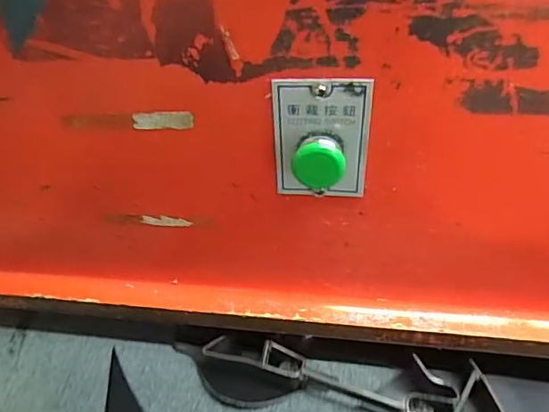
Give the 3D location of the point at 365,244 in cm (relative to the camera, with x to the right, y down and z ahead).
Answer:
(7.0, 3.2, 42.9)

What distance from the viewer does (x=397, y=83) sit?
1.097ft

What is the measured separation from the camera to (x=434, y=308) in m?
0.46

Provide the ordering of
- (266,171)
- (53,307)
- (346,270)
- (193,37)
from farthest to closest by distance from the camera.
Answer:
(53,307), (346,270), (266,171), (193,37)

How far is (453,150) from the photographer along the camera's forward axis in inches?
14.21

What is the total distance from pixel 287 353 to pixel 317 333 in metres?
0.03

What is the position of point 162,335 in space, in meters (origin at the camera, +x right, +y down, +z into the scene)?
(-0.111, 0.129, 0.519)

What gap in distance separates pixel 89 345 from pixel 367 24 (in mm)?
407

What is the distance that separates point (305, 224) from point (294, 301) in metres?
0.09

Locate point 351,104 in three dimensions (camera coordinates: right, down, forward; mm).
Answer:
(45, -60, 345)

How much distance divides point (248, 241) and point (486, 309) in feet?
0.67

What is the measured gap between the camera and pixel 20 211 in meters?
0.45

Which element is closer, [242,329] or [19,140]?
[19,140]

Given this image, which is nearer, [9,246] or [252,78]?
[252,78]

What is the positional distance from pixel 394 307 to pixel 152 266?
215 millimetres

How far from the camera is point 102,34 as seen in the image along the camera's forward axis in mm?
333

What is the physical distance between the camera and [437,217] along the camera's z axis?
0.40 metres

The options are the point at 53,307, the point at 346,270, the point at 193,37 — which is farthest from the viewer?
the point at 53,307

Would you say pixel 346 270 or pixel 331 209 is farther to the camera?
pixel 346 270

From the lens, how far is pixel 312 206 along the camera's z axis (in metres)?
0.41

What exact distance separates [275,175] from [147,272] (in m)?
0.17

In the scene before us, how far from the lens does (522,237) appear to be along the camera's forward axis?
1.314 ft

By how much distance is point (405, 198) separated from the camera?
391 mm
